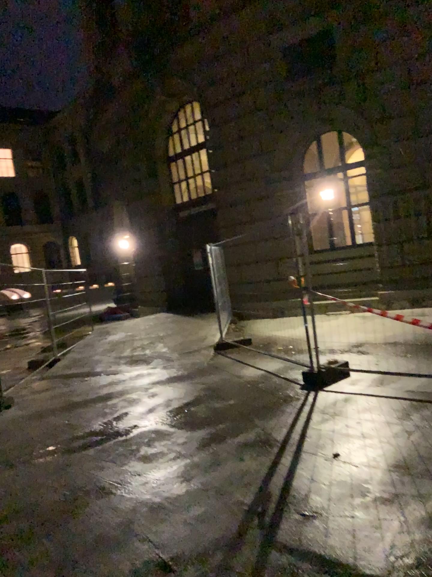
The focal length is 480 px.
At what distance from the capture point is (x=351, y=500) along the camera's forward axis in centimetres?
284

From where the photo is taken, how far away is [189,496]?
3.12 meters

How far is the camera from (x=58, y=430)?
4934 mm

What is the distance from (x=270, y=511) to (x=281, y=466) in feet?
2.02

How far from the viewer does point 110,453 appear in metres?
4.08

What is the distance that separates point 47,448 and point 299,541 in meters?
2.76

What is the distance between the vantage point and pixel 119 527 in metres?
2.85

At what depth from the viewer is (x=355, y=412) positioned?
4340 millimetres

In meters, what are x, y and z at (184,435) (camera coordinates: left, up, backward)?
(0.27, -1.36, -4.28)

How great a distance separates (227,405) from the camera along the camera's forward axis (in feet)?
16.4

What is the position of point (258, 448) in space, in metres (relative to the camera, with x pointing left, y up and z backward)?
(-0.35, -1.32, -3.80)

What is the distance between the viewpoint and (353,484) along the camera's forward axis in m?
3.03

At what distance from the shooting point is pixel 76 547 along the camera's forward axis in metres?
2.69

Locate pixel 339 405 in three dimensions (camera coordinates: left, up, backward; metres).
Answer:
(-1.19, -1.17, -4.57)
